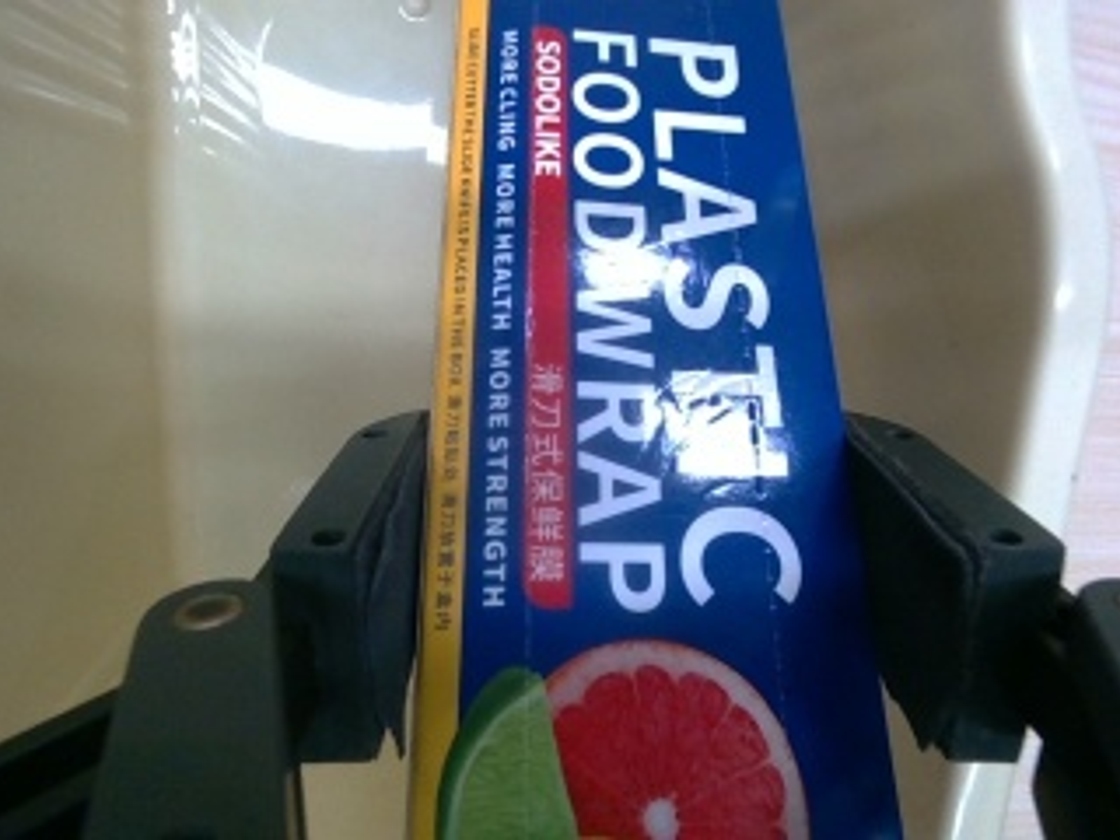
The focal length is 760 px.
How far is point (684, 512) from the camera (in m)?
0.086
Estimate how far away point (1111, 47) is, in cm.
24.9
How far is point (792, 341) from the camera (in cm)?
9.4
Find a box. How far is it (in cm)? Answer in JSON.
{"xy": [652, 701], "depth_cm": 7.9}
